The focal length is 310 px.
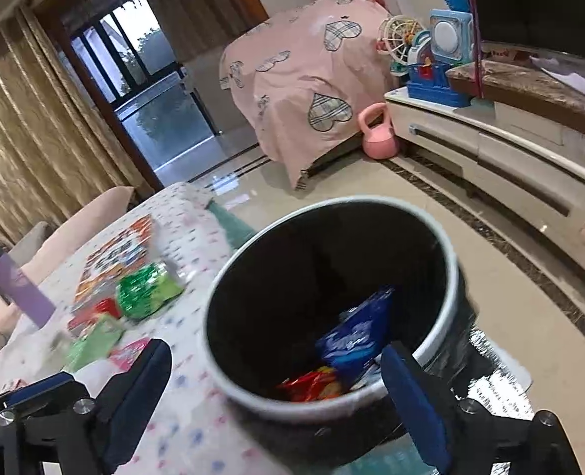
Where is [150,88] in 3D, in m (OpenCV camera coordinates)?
(-1.674, -1.841, 3.120)

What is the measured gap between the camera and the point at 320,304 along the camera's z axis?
339 millimetres

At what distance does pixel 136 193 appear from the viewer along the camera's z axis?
214.1cm

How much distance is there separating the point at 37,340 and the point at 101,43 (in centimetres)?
385.8

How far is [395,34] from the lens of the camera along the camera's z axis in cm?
105.1

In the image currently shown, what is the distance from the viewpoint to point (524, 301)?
0.597 m

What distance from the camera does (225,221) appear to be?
0.731 m

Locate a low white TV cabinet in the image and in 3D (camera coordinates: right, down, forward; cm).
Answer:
(516, 167), at (59.4, -19.5, 63.8)

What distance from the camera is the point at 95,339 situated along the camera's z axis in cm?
28.8

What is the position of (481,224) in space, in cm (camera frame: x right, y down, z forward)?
(60.9, -5.2, 85.2)

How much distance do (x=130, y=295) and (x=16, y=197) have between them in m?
2.672

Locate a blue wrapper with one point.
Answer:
(359, 337)

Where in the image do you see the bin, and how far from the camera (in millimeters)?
(247, 396), 163 millimeters

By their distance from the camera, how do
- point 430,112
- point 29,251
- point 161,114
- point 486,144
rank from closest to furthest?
point 486,144
point 430,112
point 29,251
point 161,114

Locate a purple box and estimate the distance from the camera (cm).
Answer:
(22,289), 41.2 cm

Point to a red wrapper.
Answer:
(312, 384)

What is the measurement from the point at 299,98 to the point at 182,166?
7.298 feet

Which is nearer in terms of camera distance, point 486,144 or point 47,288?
point 47,288

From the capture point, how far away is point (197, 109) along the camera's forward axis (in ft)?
11.071

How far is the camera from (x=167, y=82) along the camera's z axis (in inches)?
123.41

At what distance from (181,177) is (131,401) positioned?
300.4 cm

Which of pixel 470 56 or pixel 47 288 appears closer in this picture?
pixel 47 288
